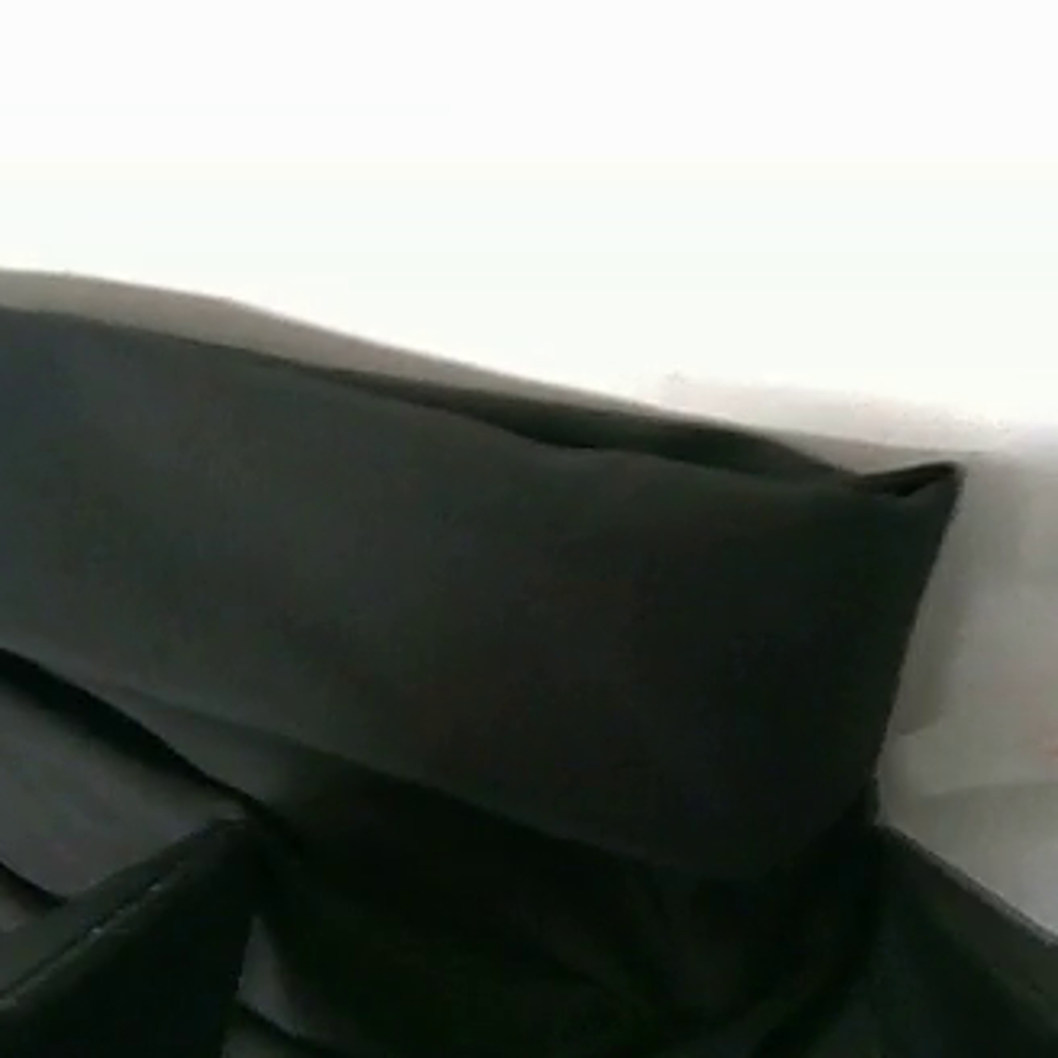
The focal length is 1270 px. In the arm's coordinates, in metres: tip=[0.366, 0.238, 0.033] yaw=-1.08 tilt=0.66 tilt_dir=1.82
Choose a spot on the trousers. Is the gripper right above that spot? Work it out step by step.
Trousers: at (546, 978)
Where the gripper would land: (553, 843)
Gap right in the image ~ 0.011 m
Gap up in the image ~ 0.000 m
Image right, in the arm's axes = (cos(yaw), sin(yaw)) = (cos(-1.08), sin(-1.08)) = (0.471, -0.882)
Image up, in the arm's axes = (-sin(yaw), cos(yaw)) = (0.882, 0.471)
Move = gap right * image right + gap up * image up = 0.011 * (0.471, -0.882) + 0.000 * (0.882, 0.471) = (0.005, -0.010) m
Target = tip + move = (0.366, 0.238) + (0.005, -0.010) = (0.371, 0.228) m
Distance to move = sqrt(0.005**2 + (-0.010)**2) = 0.011 m
Lined up (within 0.02 m)? 0.011 < 0.02, so yes
